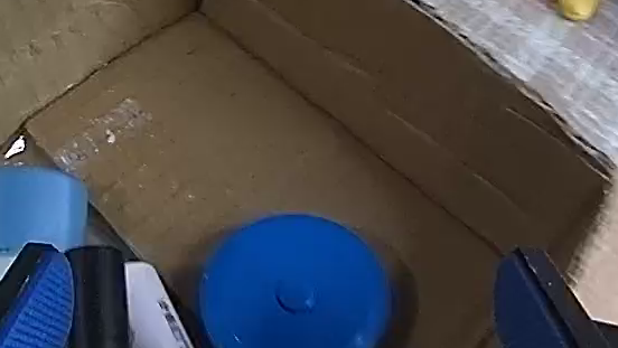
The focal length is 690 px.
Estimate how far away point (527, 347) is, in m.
0.094
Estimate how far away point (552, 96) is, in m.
0.245
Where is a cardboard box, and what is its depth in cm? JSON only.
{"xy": [187, 49], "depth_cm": 24.6}
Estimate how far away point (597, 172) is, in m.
0.149
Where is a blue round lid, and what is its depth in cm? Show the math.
Position in the image: (292, 298)
Opposite edges: (199, 301), (391, 301)
Apparent size = 391 - 199 = 192 px
Real size: about 5.0 cm
Depth = focal length * real size / apparent size = 690 * 5.0 / 192 = 18.0 cm
